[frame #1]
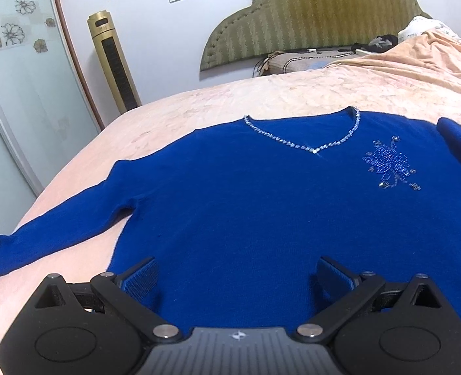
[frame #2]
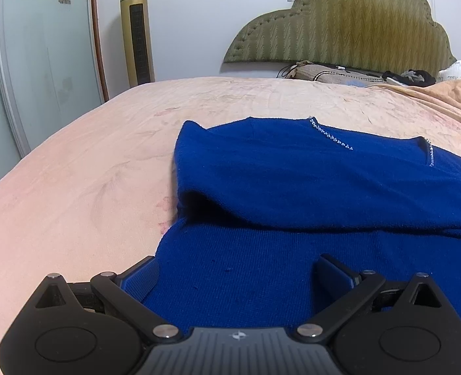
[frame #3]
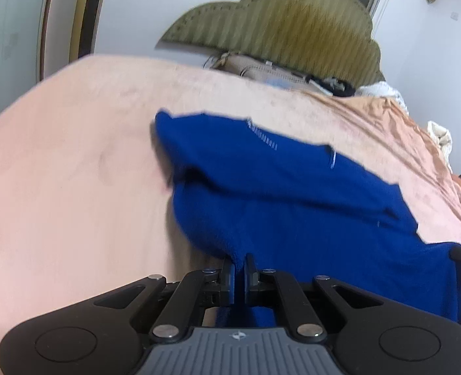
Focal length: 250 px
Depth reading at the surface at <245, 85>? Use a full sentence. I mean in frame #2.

Along the camera's viewing axis, the surface at <245, 85> is 531 mm out.

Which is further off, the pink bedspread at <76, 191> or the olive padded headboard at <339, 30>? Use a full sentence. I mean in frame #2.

Of the pink bedspread at <76, 191> and the olive padded headboard at <339, 30>, the more remote from the camera is the olive padded headboard.

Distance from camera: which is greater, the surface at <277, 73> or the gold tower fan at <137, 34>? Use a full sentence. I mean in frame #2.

Measured from the camera, the farther of the surface at <277, 73> and the gold tower fan at <137, 34> is the surface at <277, 73>.

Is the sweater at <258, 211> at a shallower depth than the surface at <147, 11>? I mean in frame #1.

yes

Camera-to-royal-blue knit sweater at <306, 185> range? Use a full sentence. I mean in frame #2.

Measured from the camera, the royal-blue knit sweater at <306, 185> is 187 mm away.

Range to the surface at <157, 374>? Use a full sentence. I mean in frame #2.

The surface at <157, 374> sits 41 mm from the camera.

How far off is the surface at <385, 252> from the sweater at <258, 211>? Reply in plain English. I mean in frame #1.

Straight-line distance, the sweater at <258, 211> to the surface at <385, 252>: 118 mm.

